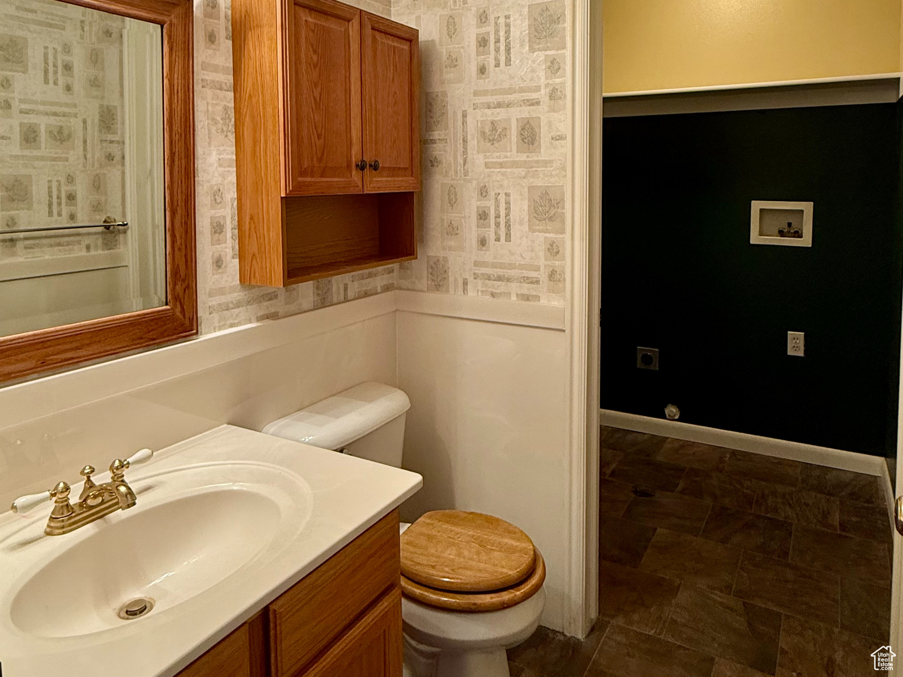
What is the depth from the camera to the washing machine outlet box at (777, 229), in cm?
347.9
